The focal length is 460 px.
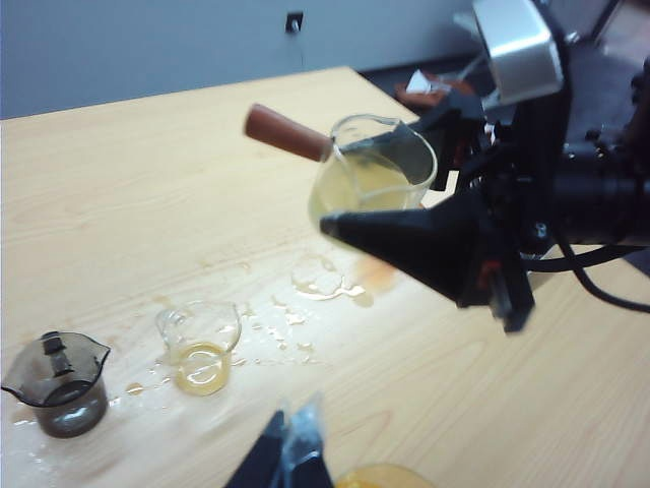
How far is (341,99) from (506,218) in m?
0.67

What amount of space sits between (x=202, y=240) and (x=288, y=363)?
0.594ft

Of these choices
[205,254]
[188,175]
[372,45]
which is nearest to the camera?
[205,254]

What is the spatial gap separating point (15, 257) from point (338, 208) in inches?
15.03

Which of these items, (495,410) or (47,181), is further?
(47,181)

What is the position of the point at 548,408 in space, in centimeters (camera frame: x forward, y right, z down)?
(46.0, 21.3, 16.1)

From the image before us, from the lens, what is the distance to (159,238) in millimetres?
511

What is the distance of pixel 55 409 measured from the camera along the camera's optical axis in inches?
12.37

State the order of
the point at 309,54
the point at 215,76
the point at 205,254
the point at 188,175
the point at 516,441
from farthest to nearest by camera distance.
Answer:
the point at 309,54
the point at 215,76
the point at 188,175
the point at 205,254
the point at 516,441

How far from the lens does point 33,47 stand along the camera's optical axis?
1.58m

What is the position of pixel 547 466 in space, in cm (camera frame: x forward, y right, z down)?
(41.5, 19.2, 19.8)

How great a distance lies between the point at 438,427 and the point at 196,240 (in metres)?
0.32

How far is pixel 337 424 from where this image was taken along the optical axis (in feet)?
1.32

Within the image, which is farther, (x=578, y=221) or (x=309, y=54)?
(x=309, y=54)

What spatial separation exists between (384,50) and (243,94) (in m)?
2.20

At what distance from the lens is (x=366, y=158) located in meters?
0.25

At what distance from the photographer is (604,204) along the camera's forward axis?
0.23m

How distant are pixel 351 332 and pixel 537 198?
0.29 meters

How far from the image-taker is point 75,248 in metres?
0.48

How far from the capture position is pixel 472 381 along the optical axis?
0.46m

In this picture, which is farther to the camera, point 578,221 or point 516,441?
point 516,441

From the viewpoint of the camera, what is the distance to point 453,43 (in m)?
3.07

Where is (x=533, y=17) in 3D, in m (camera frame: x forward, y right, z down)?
(0.182, 0.079, -0.089)
